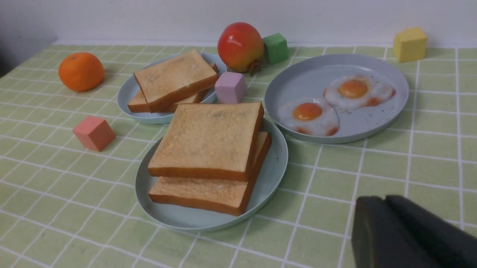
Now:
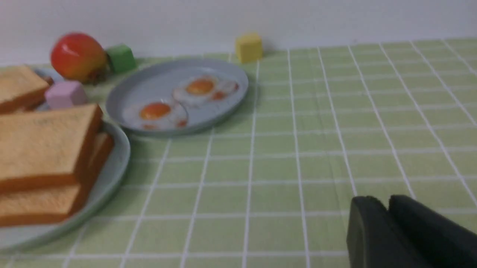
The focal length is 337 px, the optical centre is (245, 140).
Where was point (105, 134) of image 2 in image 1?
[266, 134]
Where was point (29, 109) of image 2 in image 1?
[200, 95]
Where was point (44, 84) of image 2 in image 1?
[213, 73]
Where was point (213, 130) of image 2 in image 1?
[365, 142]
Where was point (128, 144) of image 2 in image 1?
[286, 148]
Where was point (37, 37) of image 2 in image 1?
[202, 20]
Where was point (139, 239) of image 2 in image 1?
[295, 245]
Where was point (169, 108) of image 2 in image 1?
[321, 110]
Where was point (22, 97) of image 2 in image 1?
[195, 85]
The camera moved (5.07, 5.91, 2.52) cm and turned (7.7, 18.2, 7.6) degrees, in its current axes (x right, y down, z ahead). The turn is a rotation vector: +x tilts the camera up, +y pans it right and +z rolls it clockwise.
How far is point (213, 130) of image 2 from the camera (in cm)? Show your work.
Match in image 1: (365, 142)
Lens distortion: small
Corrected for the turn = (365, 142) rotated by (-7.7, -18.2, -7.6) degrees = (256, 178)
Parallax in y = 178 - 130 = 48 px
Pixels from centre = 178 - 140 = 38 px
Depth = (focal length × move down - pixels from centre × move ahead) / parallax = (337 × 5.91 - 38 × 2.52) / 48 = (1991.67 - 95.76) / 48 = 1895.91 / 48 = 39.5 cm
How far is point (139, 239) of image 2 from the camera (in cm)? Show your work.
Match in image 1: (295, 245)
Lens distortion: small
Corrected for the turn = (295, 245) rotated by (-7.7, -18.2, -7.6) degrees = (204, 296)
Parallax in x = 204 - 139 = 65 px
Pixels from centre = 204 - 245 = -41 px
Depth = (focal length × move right - pixels from centre × move ahead) / parallax = (337 × 5.07 - (-41) × 2.52) / 65 = (1708.59 - (-103.32)) / 65 = 1811.91 / 65 = 27.9 cm
